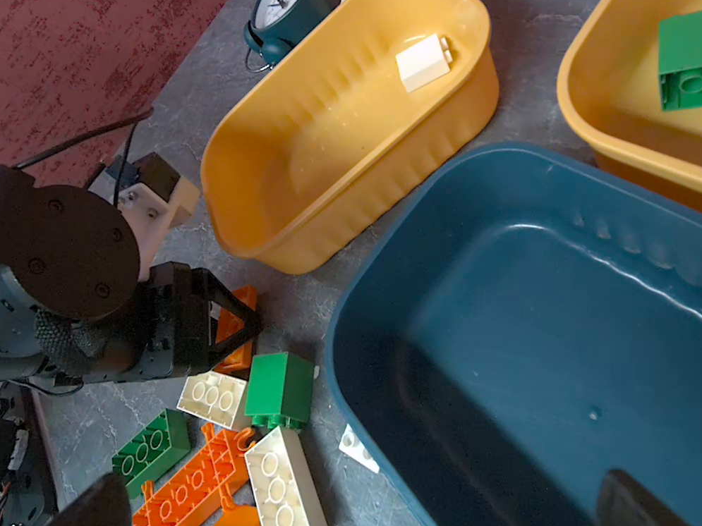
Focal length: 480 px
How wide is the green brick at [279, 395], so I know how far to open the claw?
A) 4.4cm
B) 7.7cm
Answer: A
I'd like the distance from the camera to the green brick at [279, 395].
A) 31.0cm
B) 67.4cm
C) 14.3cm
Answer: A
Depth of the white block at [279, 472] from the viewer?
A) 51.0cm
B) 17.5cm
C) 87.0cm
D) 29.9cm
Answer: D
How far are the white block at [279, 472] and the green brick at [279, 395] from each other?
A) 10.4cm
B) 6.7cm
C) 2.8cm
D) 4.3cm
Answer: D
